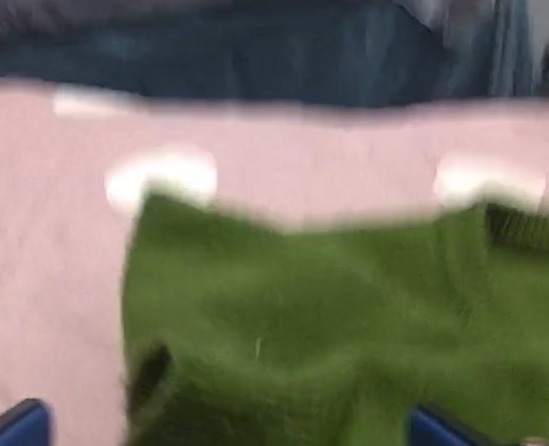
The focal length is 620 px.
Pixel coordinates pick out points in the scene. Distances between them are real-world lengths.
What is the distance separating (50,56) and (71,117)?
57.1 centimetres

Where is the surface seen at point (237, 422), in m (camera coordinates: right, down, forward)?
(-0.008, 0.047, 0.142)

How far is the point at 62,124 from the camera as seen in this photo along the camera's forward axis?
44.4cm

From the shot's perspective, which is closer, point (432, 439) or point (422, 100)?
point (432, 439)

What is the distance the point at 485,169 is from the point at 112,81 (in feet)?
2.30

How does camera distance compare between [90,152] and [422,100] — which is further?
[422,100]

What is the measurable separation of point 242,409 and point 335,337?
73mm

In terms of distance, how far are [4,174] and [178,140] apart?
12.0cm

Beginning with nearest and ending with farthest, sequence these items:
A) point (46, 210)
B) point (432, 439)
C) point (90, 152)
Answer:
point (432, 439), point (46, 210), point (90, 152)

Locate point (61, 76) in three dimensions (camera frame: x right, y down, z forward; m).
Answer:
(-0.346, -0.244, 0.956)

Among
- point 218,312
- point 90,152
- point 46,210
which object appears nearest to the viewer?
point 218,312

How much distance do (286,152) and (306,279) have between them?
0.19m

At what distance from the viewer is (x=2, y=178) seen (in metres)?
0.38

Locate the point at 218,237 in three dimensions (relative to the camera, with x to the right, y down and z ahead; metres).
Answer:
(-0.020, 0.005, 0.228)

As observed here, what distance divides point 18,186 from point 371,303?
0.25 m

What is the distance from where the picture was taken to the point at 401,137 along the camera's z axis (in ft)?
1.38

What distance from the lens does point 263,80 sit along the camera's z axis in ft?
2.81

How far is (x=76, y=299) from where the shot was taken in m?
0.28

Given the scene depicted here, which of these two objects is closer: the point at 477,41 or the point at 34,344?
the point at 34,344

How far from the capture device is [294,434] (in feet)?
0.50

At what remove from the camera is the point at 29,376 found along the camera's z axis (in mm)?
243

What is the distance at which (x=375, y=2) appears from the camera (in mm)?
742

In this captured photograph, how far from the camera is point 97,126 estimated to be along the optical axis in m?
0.44
